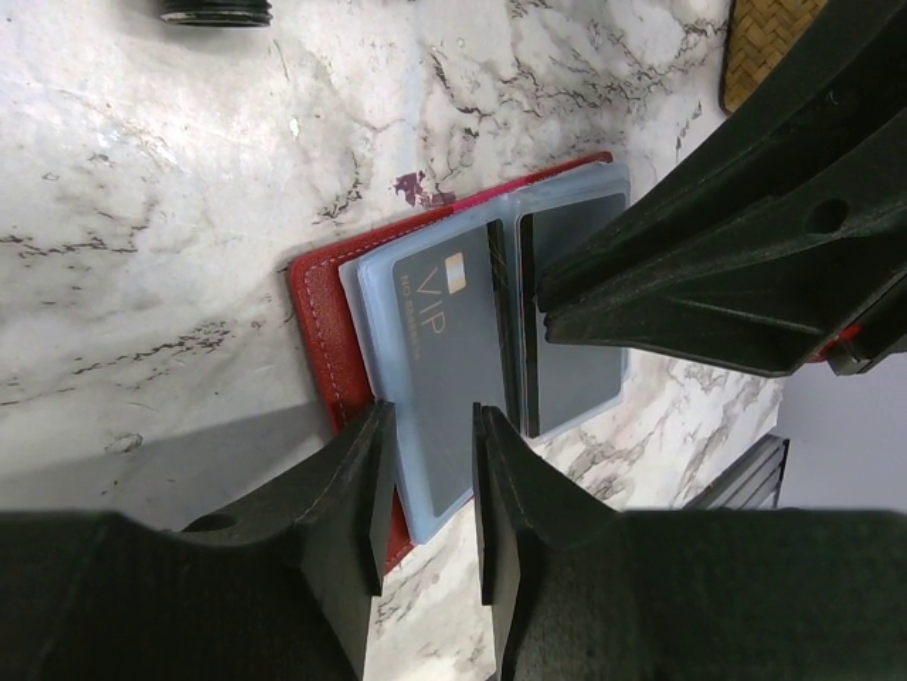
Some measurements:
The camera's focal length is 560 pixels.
Prompt: Would the grey VIP credit card near (448, 301) remain out ahead of the end effector after it moves 9 cm forward?
Response: No

Prompt: Determine whether the red card holder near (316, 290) is within 9 cm of the end-effector fingertips.
Response: Yes

Prompt: how far sideways is the grey VIP credit card near (448, 301) from the tool tip
Response: Right: 0.4 cm

